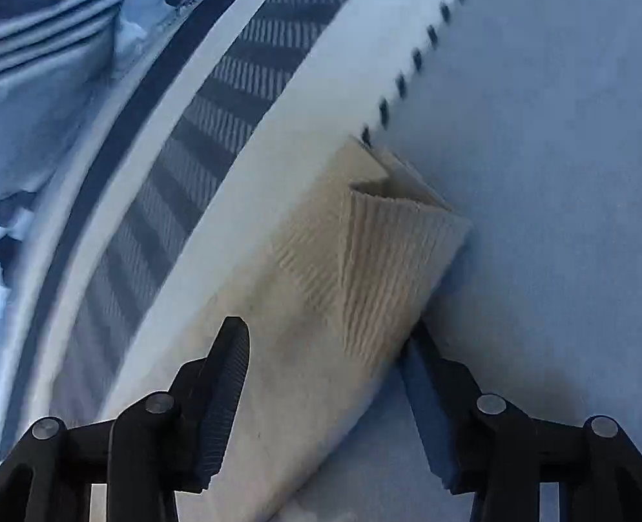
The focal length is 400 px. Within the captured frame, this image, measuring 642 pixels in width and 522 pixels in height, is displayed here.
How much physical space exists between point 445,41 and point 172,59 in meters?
0.266

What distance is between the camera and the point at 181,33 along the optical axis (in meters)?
0.318

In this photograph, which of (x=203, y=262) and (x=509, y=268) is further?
(x=203, y=262)

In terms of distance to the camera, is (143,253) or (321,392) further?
(143,253)

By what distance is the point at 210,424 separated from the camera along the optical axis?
0.266ft

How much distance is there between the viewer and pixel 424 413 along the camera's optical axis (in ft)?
0.290

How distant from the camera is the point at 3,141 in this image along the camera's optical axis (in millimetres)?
367

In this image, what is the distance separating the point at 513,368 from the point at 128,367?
19.7 cm

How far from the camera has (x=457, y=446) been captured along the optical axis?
7.0 centimetres

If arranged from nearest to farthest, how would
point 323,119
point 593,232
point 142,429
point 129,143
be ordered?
point 142,429 → point 593,232 → point 323,119 → point 129,143

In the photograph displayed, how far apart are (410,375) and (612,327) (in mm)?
57

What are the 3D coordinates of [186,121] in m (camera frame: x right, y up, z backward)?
(-0.091, 0.092, -0.242)

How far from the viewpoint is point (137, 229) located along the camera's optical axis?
241mm

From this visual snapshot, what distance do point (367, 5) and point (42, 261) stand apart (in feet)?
1.439

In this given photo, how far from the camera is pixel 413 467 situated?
10.7 centimetres

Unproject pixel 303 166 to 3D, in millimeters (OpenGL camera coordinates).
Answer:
(-7, 40, -163)

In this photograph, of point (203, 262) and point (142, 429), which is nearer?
point (142, 429)

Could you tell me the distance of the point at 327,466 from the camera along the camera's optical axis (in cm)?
12.3

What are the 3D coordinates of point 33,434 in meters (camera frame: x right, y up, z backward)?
(-0.062, -0.040, -0.064)

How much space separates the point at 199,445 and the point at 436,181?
104 mm

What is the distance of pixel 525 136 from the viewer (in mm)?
109

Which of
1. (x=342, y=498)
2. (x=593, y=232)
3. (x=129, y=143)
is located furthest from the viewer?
(x=129, y=143)

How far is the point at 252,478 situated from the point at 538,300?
0.380ft
